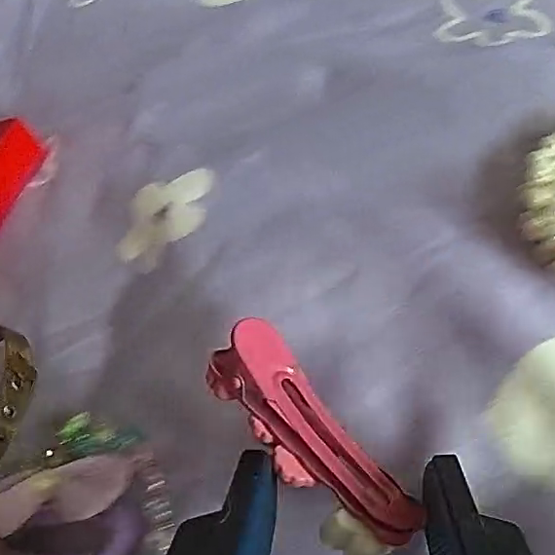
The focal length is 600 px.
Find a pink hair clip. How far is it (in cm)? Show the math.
Pixel: (311, 426)
Edges: (229, 344), (396, 547)
Span in pixels = sqrt((396 - 229)^2 + (547 - 344)^2) = 263 px
True span ≈ 5.6 cm
Distance from the camera = focal length * true span / span in pixels = 600 * 5.6 / 263 = 12.8 cm
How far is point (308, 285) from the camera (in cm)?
16.7
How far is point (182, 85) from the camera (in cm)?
24.8
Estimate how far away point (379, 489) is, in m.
0.121
